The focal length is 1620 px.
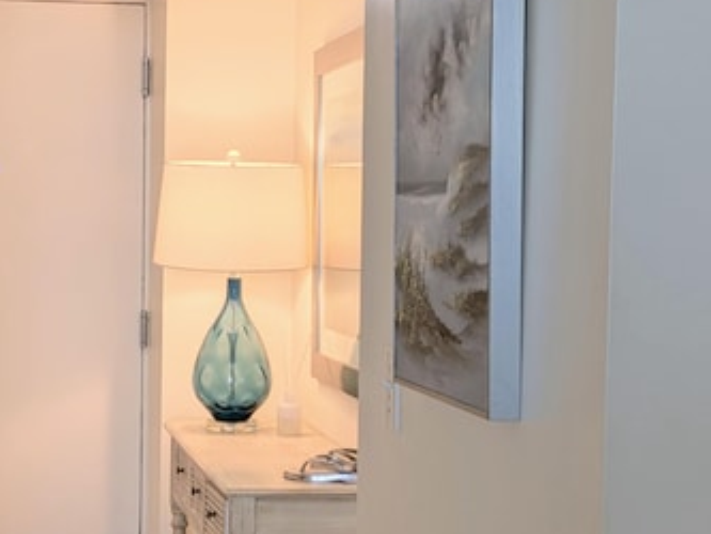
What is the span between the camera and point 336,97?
4168mm

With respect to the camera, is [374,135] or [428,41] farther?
[374,135]

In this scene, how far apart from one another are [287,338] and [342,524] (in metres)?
1.29

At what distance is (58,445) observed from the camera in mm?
5008

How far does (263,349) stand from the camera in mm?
4430

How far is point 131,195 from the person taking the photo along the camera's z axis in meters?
5.05

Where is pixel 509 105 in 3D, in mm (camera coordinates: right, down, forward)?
(173, -182, 1841)

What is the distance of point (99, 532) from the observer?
504 centimetres

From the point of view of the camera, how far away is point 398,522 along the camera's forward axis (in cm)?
230

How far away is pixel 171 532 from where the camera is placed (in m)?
4.69

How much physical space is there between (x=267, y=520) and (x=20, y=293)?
5.69 feet

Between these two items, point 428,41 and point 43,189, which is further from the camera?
point 43,189

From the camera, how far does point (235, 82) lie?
4.75m

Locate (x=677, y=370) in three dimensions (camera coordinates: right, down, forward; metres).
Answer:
(0.32, 0.10, 1.61)

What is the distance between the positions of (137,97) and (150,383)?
0.90 m

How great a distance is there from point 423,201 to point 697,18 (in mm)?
578

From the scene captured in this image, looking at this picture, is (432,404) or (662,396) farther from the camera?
(432,404)

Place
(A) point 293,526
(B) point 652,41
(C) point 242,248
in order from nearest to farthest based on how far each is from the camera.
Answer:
(B) point 652,41 → (A) point 293,526 → (C) point 242,248

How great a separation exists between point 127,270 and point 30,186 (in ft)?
1.29

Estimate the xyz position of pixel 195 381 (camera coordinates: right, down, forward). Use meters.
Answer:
(-0.44, 0.31, 4.39)

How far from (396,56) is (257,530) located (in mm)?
1555

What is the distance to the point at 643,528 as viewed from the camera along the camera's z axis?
160cm

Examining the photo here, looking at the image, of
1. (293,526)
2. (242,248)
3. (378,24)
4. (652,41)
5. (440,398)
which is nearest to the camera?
(652,41)
